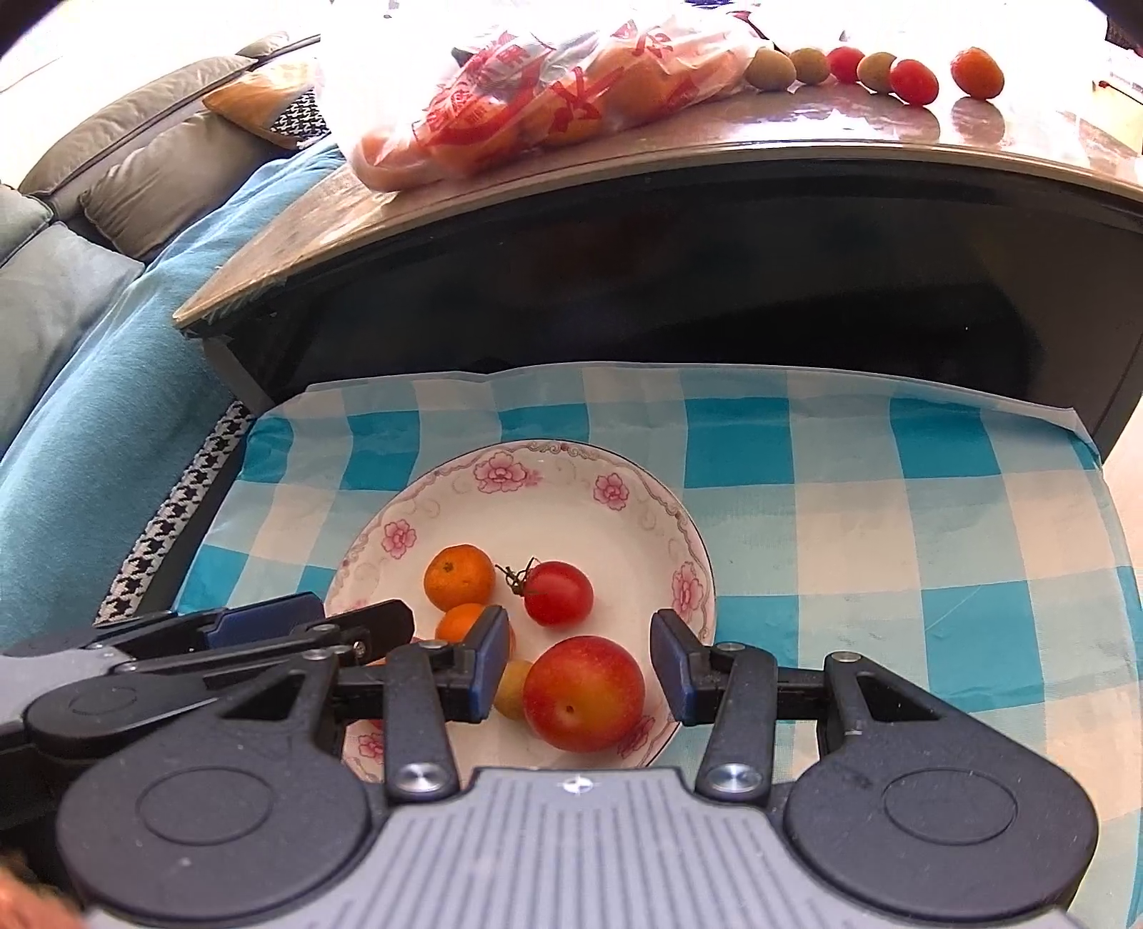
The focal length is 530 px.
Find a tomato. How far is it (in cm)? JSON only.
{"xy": [558, 592], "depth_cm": 22.0}
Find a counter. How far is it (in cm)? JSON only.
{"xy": [715, 165], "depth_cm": 17.2}
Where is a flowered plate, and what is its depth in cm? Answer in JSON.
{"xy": [543, 465], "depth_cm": 26.6}
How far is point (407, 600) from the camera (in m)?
0.26
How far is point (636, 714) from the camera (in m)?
0.17
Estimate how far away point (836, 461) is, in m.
0.24
